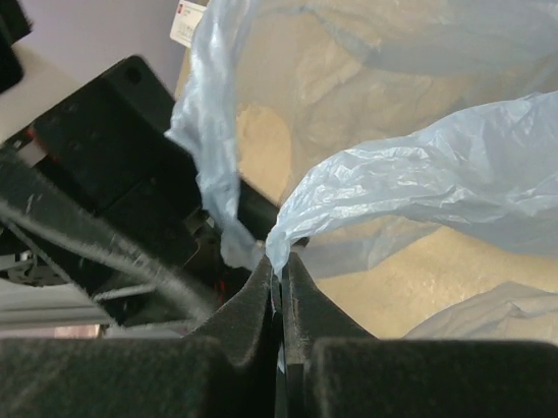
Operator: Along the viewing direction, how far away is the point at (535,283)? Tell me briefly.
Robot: It's 10 in away.
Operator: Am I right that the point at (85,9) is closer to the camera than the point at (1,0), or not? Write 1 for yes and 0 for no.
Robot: 0
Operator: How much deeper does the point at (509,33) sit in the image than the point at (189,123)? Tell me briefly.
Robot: Approximately 4 in.
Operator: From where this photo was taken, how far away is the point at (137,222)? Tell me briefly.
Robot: It's about 9 in away.
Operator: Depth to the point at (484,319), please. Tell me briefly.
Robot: Somewhere near 11 in.
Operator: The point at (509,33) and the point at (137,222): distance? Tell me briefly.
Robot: Just about 10 in.
